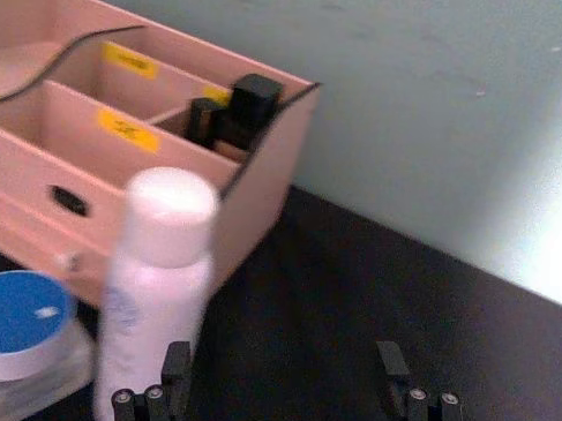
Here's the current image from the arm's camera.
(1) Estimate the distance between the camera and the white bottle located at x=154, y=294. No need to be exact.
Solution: 17 cm
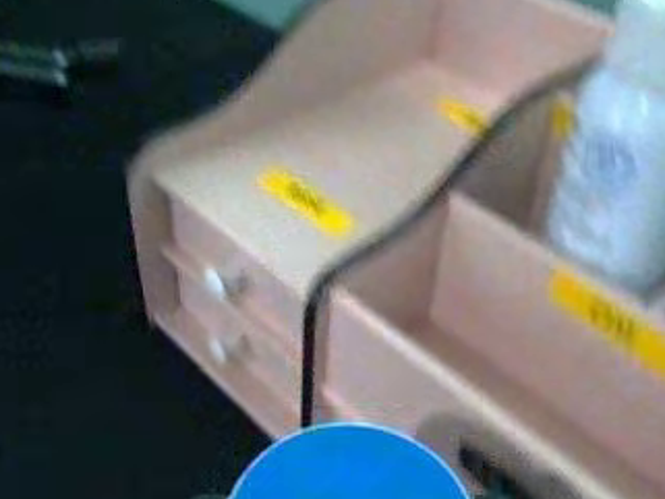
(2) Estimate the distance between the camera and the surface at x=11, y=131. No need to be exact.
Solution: 52 cm
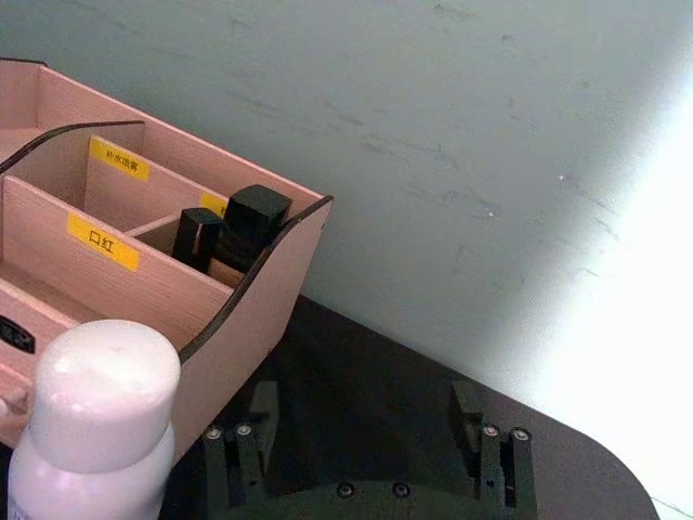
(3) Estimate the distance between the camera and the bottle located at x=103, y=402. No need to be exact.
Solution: 10 cm
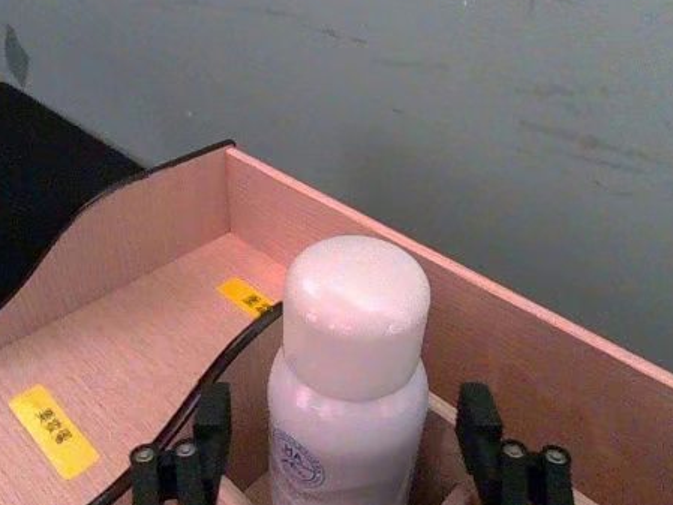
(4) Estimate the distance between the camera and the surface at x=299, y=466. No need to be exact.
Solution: 16 cm
